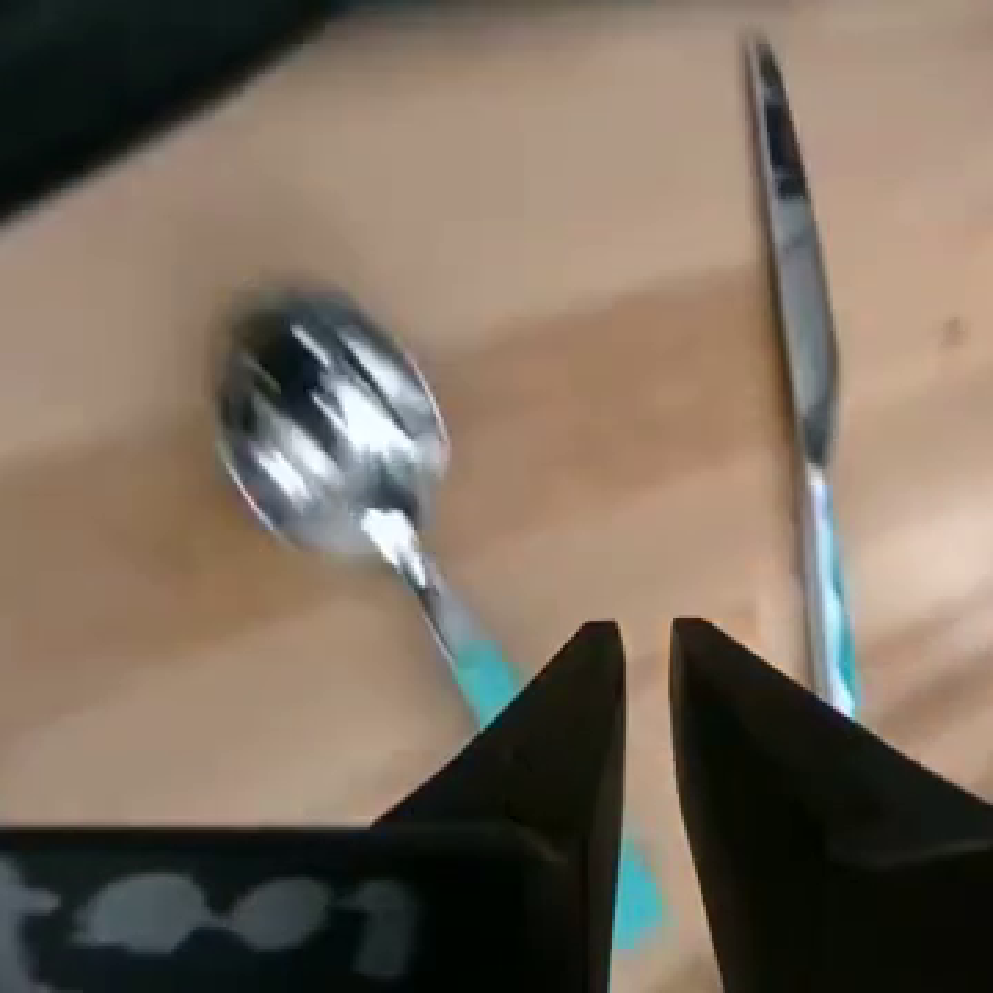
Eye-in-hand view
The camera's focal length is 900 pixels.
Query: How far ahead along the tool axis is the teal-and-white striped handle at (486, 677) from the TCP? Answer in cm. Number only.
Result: 8.4
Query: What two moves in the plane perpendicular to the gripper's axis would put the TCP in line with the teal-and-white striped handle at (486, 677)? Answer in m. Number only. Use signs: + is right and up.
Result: (-0.031, -0.052)
